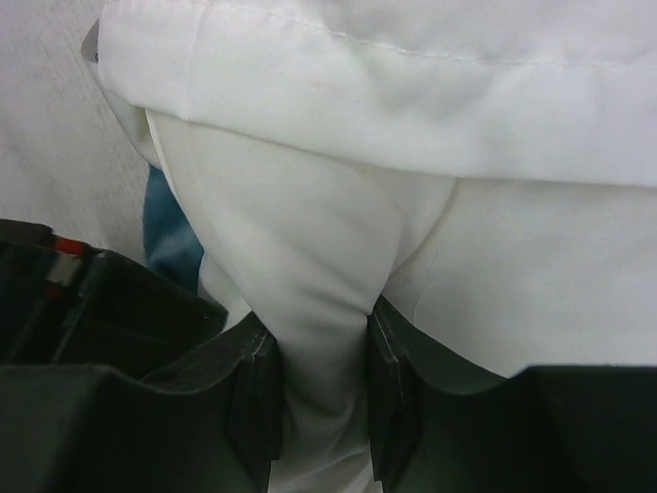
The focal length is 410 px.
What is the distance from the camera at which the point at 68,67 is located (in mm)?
200

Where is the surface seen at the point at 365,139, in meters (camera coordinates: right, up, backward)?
(0.009, 0.030, -0.104)

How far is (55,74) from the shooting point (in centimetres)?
20.2

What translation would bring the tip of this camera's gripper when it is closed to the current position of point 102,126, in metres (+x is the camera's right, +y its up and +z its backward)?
(-0.115, 0.085, -0.055)

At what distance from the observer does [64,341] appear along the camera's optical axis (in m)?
0.13

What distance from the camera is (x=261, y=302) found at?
110 mm

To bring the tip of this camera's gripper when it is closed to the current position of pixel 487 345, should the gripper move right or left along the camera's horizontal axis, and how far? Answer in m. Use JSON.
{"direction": "right", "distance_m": 0.056}

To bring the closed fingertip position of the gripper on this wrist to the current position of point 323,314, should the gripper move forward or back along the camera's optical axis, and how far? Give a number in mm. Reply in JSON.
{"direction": "back", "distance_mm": 38}

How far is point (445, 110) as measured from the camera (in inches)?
4.01

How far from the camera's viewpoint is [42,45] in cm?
19.9

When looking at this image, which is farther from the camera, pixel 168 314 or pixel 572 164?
pixel 168 314

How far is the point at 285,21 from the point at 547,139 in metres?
0.07

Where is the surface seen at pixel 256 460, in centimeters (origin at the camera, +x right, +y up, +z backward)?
(-1.6, -4.5, -8.9)

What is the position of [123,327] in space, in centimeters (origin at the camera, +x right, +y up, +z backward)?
(-7.6, -2.7, -14.8)

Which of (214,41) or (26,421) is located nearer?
(26,421)

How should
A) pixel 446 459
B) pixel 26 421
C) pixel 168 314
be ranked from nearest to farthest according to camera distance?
1. pixel 26 421
2. pixel 446 459
3. pixel 168 314

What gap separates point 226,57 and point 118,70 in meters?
0.03

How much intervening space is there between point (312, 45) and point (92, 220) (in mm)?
177

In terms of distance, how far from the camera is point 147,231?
0.620 ft

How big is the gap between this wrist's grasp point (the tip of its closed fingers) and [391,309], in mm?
36

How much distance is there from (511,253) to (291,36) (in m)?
0.09

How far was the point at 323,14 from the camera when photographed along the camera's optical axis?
3.69 inches

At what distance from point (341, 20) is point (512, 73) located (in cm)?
4.4

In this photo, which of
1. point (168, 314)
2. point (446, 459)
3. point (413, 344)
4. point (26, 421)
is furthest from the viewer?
point (168, 314)

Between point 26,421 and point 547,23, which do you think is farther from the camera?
point 547,23

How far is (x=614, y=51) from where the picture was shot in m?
0.10

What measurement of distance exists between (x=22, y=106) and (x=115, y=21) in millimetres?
154
